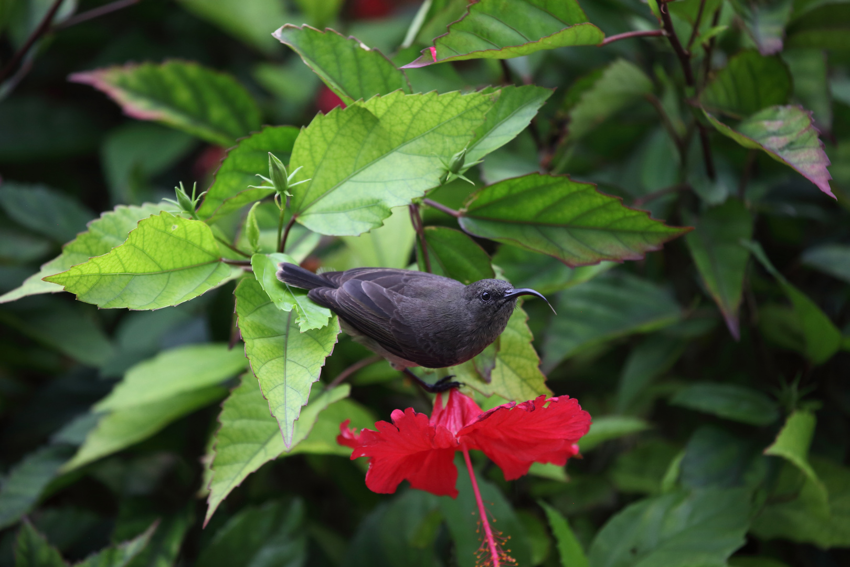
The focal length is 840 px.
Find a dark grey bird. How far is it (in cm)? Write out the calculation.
Pixel: (412, 314)
Edge pixels: (277, 275), (550, 306)
Size in pixels = √((550 - 277)² + (306 - 275)²) = 275 px
True size ≈ 10.6 cm
Distance = focal length × true size / size in pixels = 840 × 10.6 / 275 = 32.4 cm
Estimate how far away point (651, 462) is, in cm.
49.3
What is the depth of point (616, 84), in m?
0.430
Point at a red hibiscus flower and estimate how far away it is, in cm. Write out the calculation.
Pixel: (466, 432)
Edge pixels: (352, 455), (588, 423)
Size in pixels = √((588 - 352)² + (455 - 423)²) = 238 px
True size ≈ 9.1 cm
Distance = focal length × true size / size in pixels = 840 × 9.1 / 238 = 32.1 cm
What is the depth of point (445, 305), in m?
0.322
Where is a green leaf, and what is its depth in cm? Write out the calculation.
Pixel: (563, 219)
Edge pixels: (467, 204), (686, 231)
Size in pixels = √((686 - 467)² + (231 - 204)²) = 221 px
True size ≈ 9.0 cm
Distance = focal length × true size / size in pixels = 840 × 9.0 / 221 = 34.2 cm
